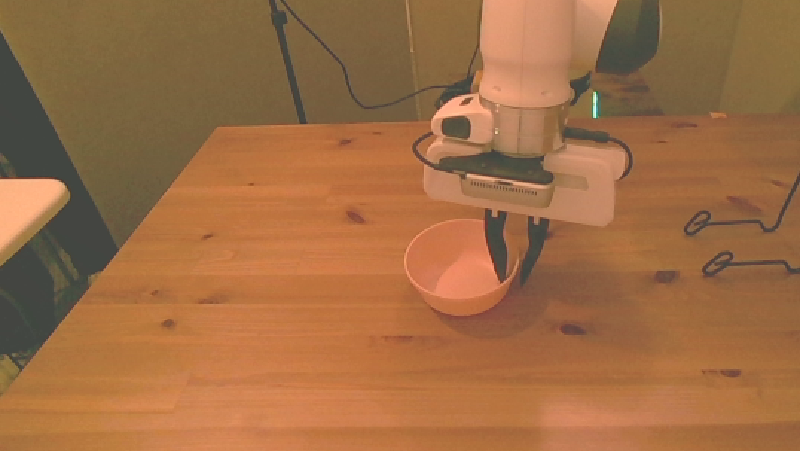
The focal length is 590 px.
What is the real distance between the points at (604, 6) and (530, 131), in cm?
14.6
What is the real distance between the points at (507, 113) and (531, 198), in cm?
10.2
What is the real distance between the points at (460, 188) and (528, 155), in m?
0.088
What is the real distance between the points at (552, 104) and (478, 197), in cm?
13.2
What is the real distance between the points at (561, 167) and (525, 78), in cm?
10.0
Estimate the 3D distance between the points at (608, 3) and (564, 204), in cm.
19.9
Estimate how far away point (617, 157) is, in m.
0.564
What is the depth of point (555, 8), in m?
0.498
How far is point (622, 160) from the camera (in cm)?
56.5
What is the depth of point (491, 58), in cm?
53.0
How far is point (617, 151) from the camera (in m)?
0.562
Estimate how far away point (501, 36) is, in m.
0.512
